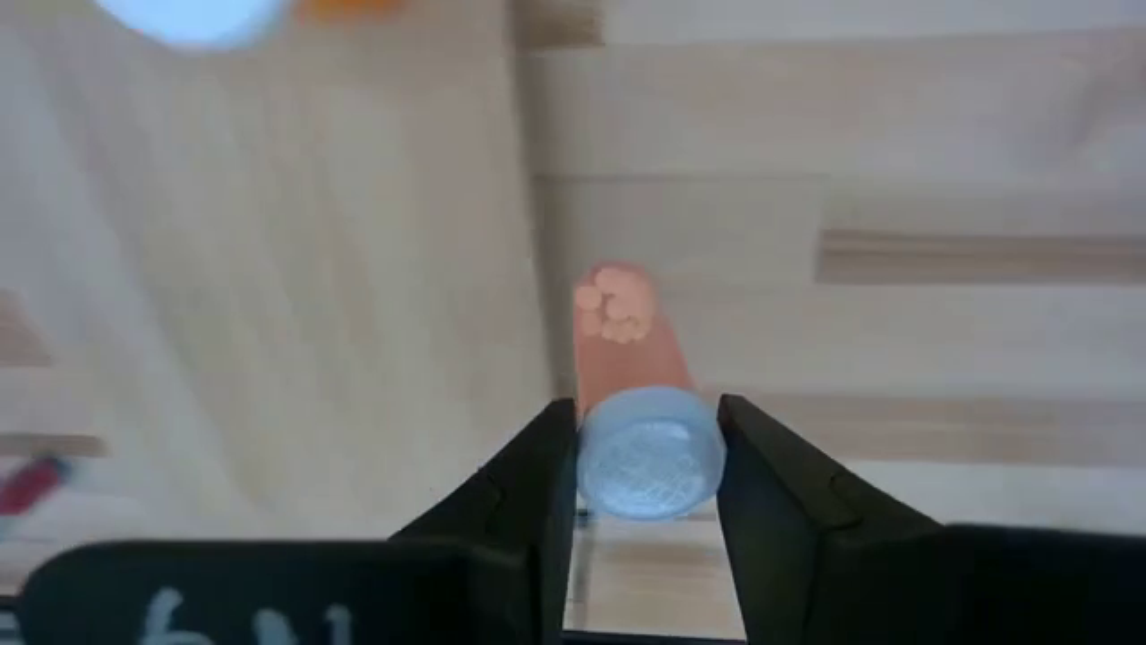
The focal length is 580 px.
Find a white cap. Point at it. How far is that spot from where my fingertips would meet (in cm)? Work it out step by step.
Where the fingertips would meet: at (633, 423), depth ≈ 10.9 cm
White cap: at (650, 459), depth ≈ 9.0 cm
Forward = object depth - fingertip depth = 9.0 - 10.9 = -1.9 cm
Right of the fingertips ≈ 0.1 cm
Down from the fingertips ≈ 0.2 cm
Distance = sqrt(forward^2 + right^2 + down^2) = sqrt((-1.9)^2 + 0.1^2 + 0.2^2) = 1.9 cm
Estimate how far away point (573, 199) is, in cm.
21.8
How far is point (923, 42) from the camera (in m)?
0.182
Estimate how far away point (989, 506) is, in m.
0.274
